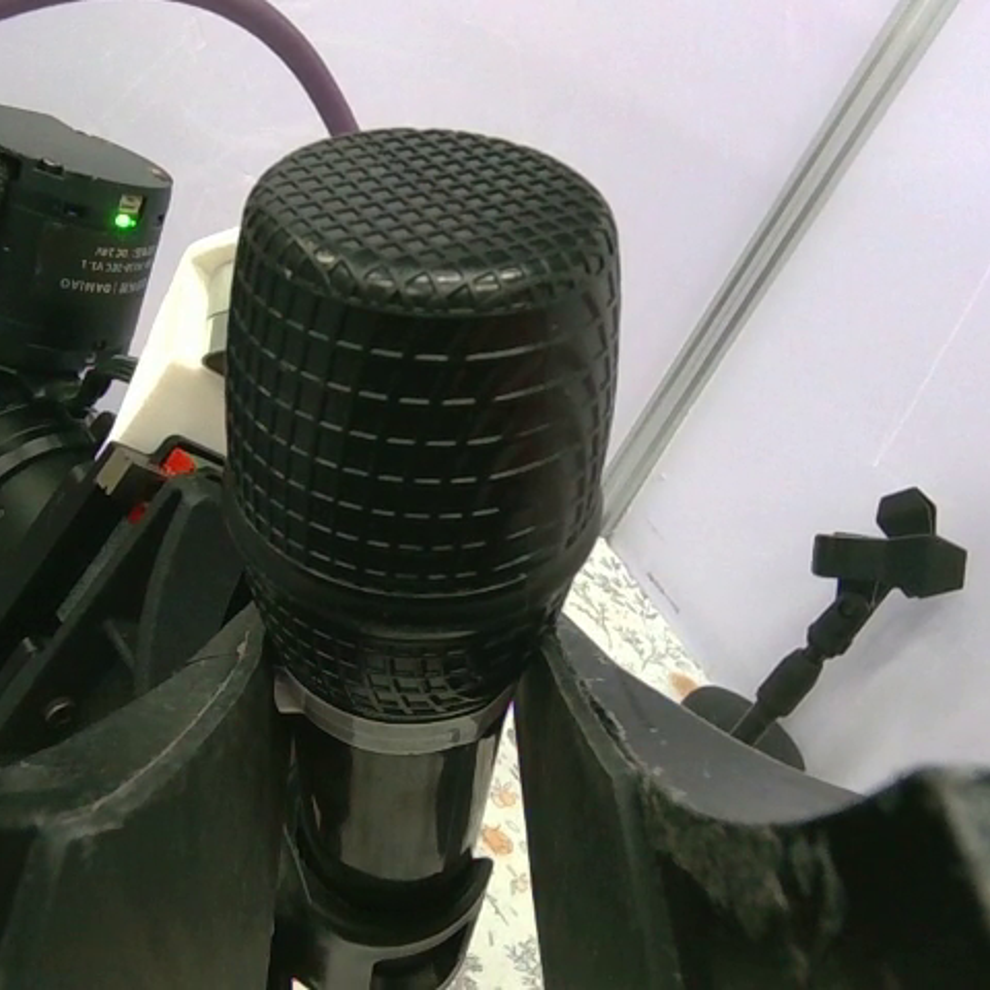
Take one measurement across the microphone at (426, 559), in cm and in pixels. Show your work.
Actual size ≈ 4.0 cm
Edges: (245, 557), (583, 561)
Size in the image = √((583 − 245)² + (561 − 557)²) = 338 px
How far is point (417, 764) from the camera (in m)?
0.119
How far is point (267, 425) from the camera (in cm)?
9.5
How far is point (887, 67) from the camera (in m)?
0.774
